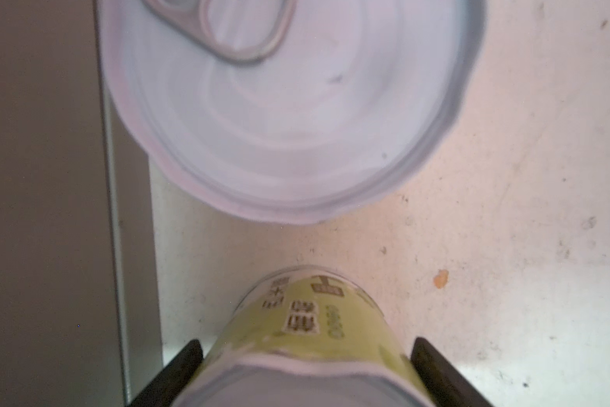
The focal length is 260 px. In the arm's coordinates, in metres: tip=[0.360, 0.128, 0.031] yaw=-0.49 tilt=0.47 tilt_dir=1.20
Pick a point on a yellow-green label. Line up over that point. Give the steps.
Yellow-green label: at (306, 315)
Going straight down, the gripper lands at: (302, 326)
Error right in the image ≈ 0.003 m
Error up in the image ≈ 0.020 m
Image right, in the arm's axes = (cos(yaw), sin(yaw)) = (cos(-0.49), sin(-0.49)) = (0.882, -0.471)
Image up, in the arm's axes = (-sin(yaw), cos(yaw)) = (0.471, 0.882)
Move = error right * image right + error up * image up = 0.003 * (0.882, -0.471) + 0.020 * (0.471, 0.882) = (0.012, 0.016) m
Target = tip + move = (0.360, 0.128) + (0.012, 0.016) = (0.372, 0.144) m
Distance to move = sqrt(0.012^2 + 0.016^2) = 0.02000 m
Lined up already (within 0.02 m)? 0.02000 >= 0.02, so no
